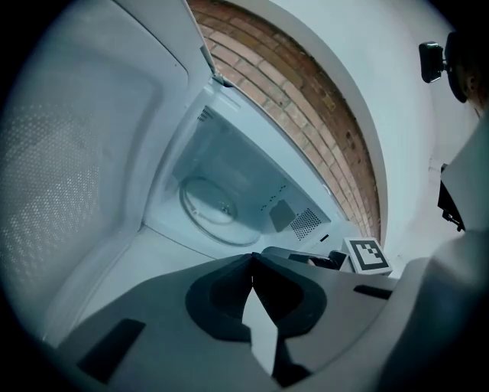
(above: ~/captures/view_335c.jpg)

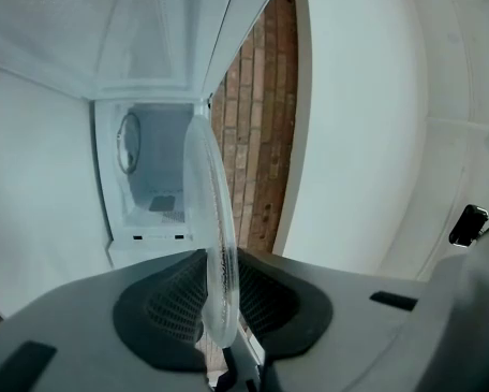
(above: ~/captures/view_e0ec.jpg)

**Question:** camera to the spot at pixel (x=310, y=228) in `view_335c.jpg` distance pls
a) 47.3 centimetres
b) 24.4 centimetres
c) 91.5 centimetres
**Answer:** b) 24.4 centimetres

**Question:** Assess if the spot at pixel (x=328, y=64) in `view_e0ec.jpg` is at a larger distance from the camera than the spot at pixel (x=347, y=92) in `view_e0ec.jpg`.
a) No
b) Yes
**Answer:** a) No

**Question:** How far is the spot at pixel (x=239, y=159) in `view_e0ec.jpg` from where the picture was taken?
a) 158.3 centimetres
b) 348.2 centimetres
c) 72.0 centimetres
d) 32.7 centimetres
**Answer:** c) 72.0 centimetres

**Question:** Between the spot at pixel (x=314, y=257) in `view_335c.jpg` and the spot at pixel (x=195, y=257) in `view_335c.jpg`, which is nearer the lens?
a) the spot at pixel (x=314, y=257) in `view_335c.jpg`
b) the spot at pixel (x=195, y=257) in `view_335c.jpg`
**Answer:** a) the spot at pixel (x=314, y=257) in `view_335c.jpg`

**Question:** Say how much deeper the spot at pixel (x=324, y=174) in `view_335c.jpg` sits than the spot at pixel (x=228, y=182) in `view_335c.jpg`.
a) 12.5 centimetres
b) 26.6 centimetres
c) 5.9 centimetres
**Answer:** a) 12.5 centimetres

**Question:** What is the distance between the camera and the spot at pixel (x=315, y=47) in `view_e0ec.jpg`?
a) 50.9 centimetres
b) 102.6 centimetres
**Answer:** a) 50.9 centimetres

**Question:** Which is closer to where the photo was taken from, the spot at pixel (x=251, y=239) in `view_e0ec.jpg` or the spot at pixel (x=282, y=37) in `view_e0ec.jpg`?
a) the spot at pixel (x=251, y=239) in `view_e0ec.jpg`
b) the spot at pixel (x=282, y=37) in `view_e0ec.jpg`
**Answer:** b) the spot at pixel (x=282, y=37) in `view_e0ec.jpg`

